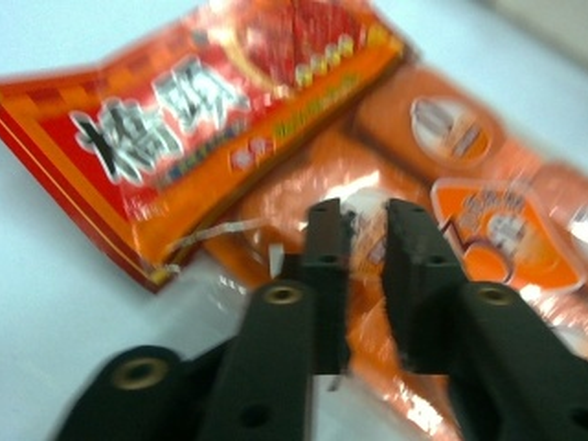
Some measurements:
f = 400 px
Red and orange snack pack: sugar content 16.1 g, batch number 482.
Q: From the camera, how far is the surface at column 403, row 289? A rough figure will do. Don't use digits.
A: Eight centimetres
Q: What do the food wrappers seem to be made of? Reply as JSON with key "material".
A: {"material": "plastic"}
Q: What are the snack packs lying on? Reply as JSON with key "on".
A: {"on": "a pale, flat surface"}
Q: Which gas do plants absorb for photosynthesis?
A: Carbon dioxide
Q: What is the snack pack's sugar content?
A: The snack pack's sugar content is 16.1 g.
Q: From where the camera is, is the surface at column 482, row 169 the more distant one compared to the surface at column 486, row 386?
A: Yes
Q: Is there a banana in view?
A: No, there isn't.
